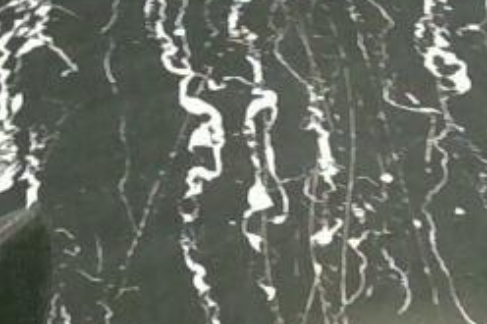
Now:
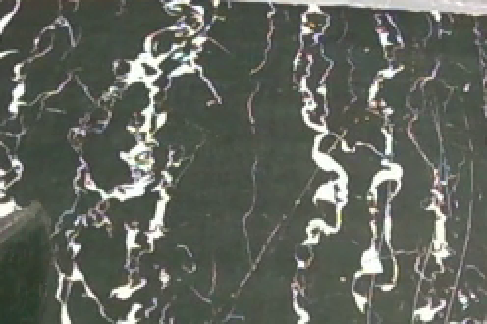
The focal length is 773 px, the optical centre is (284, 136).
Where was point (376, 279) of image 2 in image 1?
[266, 214]
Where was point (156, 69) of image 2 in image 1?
[2, 51]
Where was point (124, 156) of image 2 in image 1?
out of view
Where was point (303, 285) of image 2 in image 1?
[193, 239]
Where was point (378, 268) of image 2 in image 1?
[266, 202]
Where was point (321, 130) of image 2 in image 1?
[185, 73]
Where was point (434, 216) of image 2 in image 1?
[316, 135]
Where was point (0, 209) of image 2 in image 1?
out of view
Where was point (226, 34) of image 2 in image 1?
out of view
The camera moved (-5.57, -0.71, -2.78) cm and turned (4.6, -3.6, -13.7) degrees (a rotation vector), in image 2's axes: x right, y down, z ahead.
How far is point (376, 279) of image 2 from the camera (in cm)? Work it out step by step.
Same point in image 1: (266, 214)
Lens distortion: small
Corrected for the turn = (266, 214) rotated by (-4.6, 3.6, 13.7) degrees = (289, 276)
Parallax in x = 289 - 376 = -87 px
Pixels from centre = 289 - 284 = 5 px
Depth = (focal length * move right - pixels from centre * move ahead) / parallax = (773 * (-5.57) - 5 * (-2.78)) / (-87) = (-4305.61 - (-13.9)) / (-87) = -4291.71 / (-87) = 49.3 cm
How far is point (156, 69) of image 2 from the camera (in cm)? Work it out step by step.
Same point in image 1: (2, 51)
Lens distortion: small
Corrected for the turn = (2, 51) rotated by (-4.6, 3.6, 13.7) degrees = (77, 57)
Parallax in x = 77 - 156 = -79 px
Pixels from centre = 77 - 284 = -207 px
Depth = (focal length * move right - pixels from centre * move ahead) / parallax = (773 * (-5.57) - (-207) * (-2.78)) / (-79) = (-4305.61 - 575.46) / (-79) = -4881.07 / (-79) = 61.8 cm
